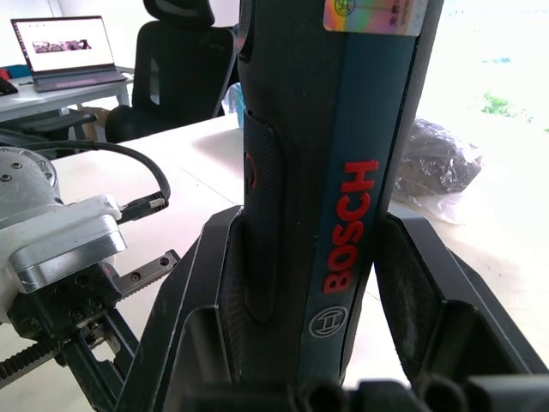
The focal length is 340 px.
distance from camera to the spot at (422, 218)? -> 77 millimeters
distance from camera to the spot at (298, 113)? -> 63 millimeters
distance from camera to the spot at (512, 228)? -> 439 millimeters
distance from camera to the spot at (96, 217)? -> 138 millimeters
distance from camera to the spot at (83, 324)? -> 162 millimeters
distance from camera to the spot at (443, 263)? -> 65 millimeters
